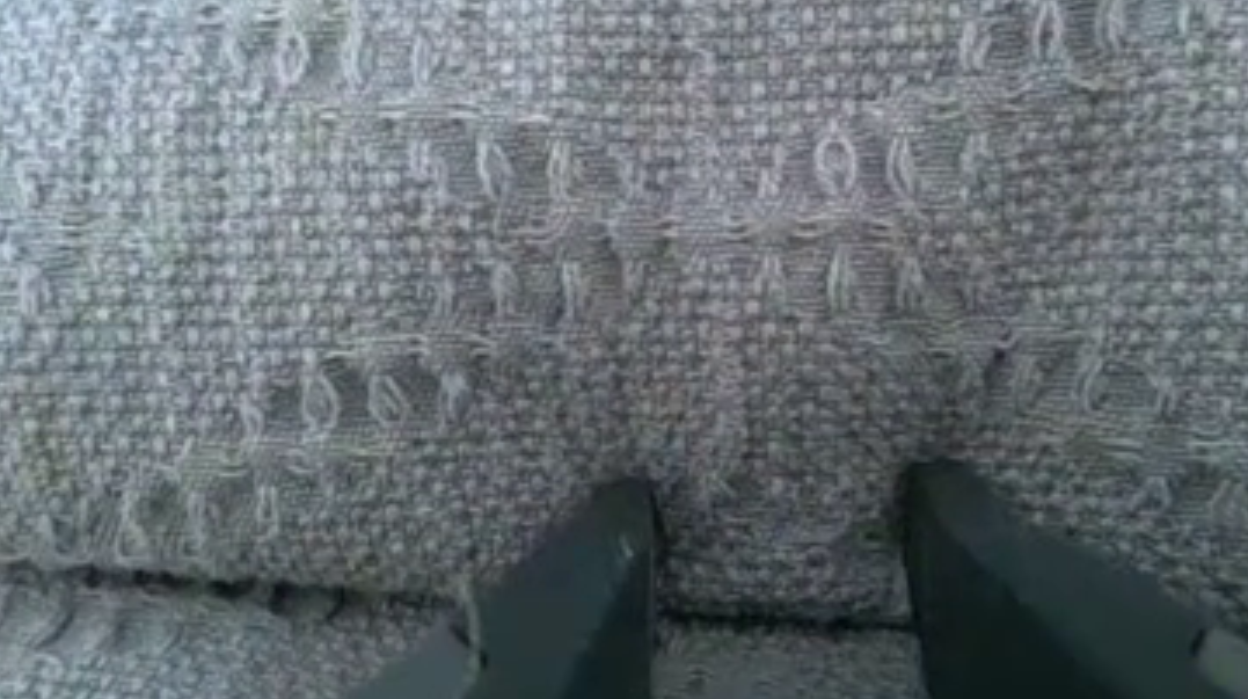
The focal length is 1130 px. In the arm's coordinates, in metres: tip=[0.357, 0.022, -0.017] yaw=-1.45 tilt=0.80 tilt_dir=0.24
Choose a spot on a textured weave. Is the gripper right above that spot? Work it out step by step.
Textured weave: at (1159, 147)
Where the gripper would land: (798, 544)
Gap right in the image ≈ 0.035 m
Gap up in the image ≈ 0.030 m
Image right, in the arm's axes = (cos(yaw), sin(yaw)) = (cos(-1.45), sin(-1.45)) = (0.121, -0.993)
Image up, in the arm's axes = (-sin(yaw), cos(yaw)) = (0.993, 0.121)
Move = gap right × image right + gap up × image up = 0.035 × (0.121, -0.993) + 0.030 × (0.993, 0.121) = (0.034, -0.031) m
Goal = tip + move = (0.357, 0.022) + (0.034, -0.031) = (0.391, -0.009) m
Distance to move = √(0.034² + (-0.031)²) = 0.046 m
Lined up (within 0.02 m)? 0.046 ≥ 0.02, so no
